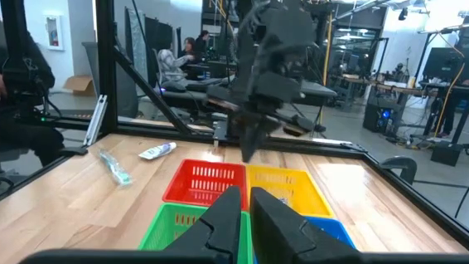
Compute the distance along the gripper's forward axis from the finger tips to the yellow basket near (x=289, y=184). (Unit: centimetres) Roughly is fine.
34 centimetres
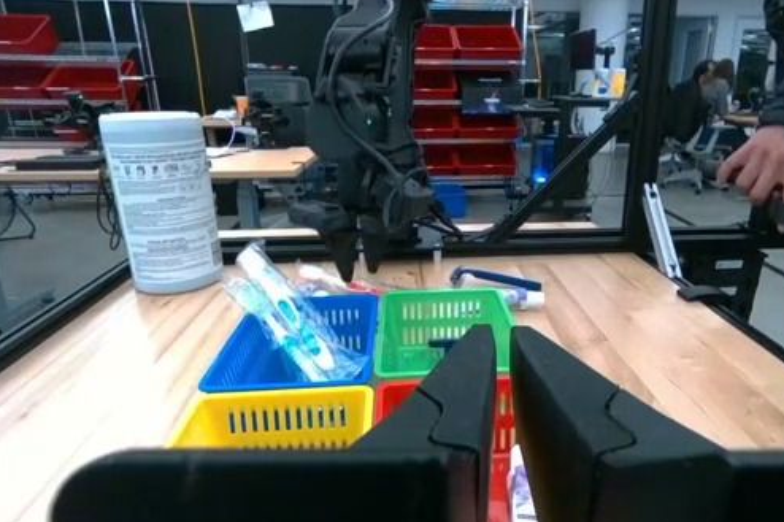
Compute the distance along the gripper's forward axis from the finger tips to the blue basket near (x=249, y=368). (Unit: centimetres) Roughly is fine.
25 centimetres
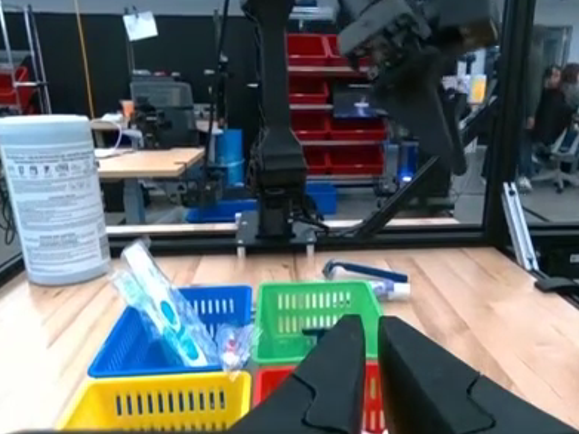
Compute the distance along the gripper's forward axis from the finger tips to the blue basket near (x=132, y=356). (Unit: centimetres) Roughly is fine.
24 centimetres
